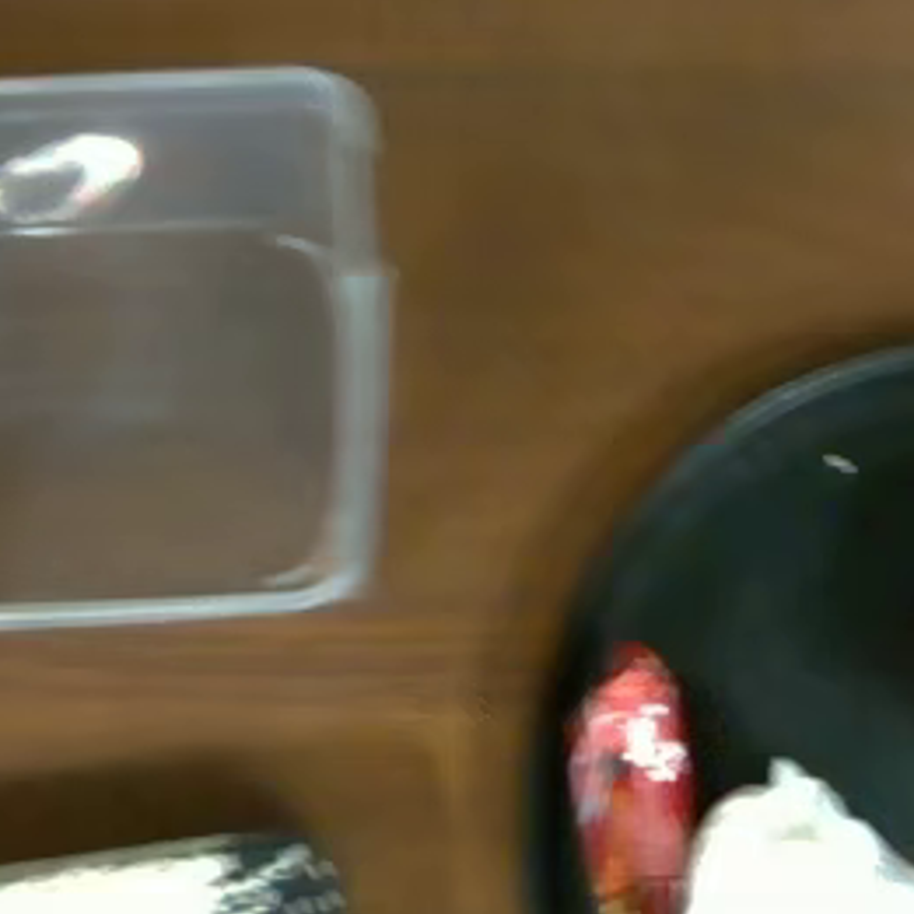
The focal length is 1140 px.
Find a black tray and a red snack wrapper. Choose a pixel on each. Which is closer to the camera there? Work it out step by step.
Black tray: pixel (786, 565), depth ~ 43.6 cm
Red snack wrapper: pixel (628, 740), depth ~ 38.8 cm
Depths: 38.8 < 43.6
Closer: red snack wrapper
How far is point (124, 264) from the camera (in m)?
0.479
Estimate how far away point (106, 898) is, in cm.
40.8
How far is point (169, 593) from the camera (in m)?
0.442
